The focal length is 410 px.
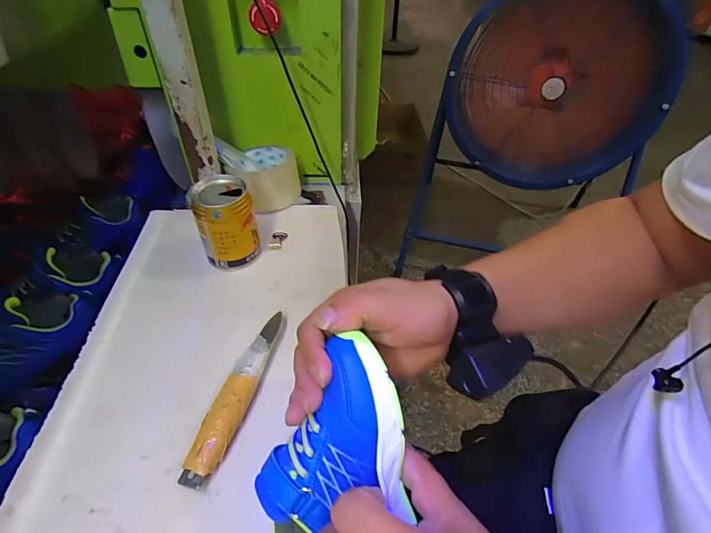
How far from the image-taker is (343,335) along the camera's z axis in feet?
0.849

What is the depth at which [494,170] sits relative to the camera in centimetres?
120.8

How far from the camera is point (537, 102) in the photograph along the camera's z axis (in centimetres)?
118.0

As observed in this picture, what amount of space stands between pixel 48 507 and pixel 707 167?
0.519 meters

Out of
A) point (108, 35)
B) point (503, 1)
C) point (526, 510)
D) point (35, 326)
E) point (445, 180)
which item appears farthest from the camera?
point (445, 180)

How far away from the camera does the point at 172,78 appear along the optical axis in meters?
0.424

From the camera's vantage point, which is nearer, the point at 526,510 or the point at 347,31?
the point at 526,510

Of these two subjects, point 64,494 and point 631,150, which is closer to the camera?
point 64,494

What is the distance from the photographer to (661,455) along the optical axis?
26.5 centimetres

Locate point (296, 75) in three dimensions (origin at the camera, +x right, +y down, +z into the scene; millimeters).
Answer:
(-75, -242, 512)

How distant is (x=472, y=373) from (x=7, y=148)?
2.399 ft

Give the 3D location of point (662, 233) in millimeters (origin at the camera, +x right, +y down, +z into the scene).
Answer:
(258, -28, 355)

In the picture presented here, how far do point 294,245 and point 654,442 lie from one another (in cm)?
37.7

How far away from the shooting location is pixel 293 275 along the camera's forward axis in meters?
0.460

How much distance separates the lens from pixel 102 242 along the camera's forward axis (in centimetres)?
54.5

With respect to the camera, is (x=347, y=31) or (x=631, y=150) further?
(x=631, y=150)

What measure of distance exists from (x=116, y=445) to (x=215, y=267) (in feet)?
0.670

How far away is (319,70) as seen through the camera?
50.8 centimetres

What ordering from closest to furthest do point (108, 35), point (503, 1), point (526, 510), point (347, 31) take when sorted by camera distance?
1. point (526, 510)
2. point (108, 35)
3. point (347, 31)
4. point (503, 1)

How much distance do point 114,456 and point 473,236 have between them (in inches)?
59.46

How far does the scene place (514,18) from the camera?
1056mm

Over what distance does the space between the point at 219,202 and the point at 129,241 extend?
0.239m

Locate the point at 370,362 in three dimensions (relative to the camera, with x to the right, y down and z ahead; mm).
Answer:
(9, 58, 246)
